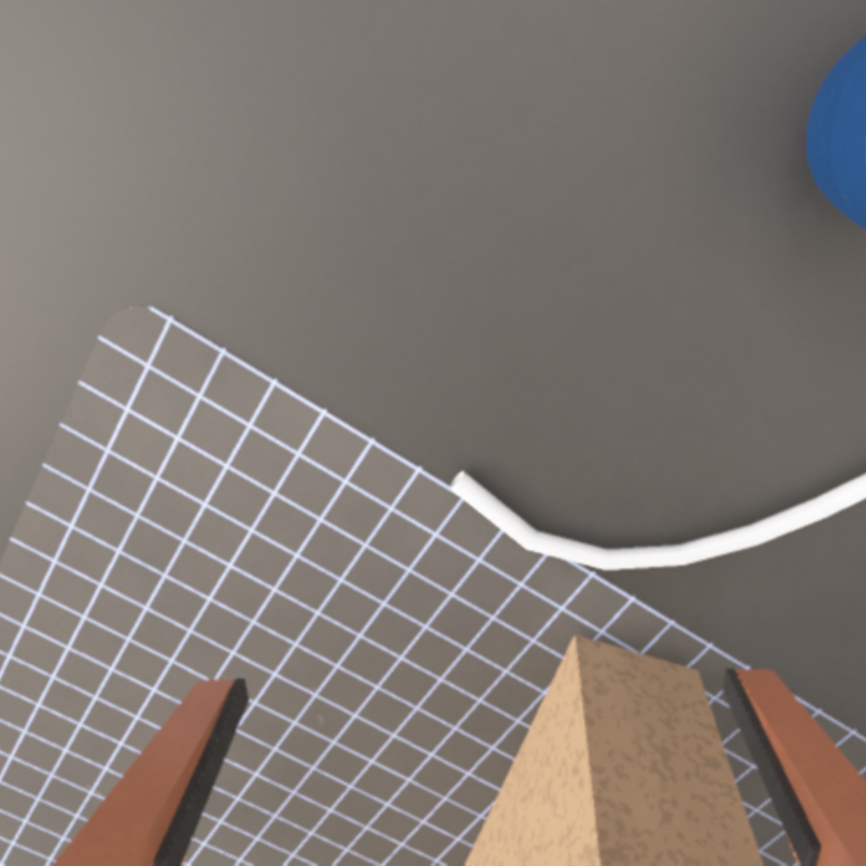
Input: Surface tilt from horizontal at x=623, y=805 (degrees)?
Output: 90°
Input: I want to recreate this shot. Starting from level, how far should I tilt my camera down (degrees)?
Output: 66°
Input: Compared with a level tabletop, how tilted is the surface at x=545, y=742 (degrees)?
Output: 90°
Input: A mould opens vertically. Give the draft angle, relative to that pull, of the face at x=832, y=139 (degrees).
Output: 6°
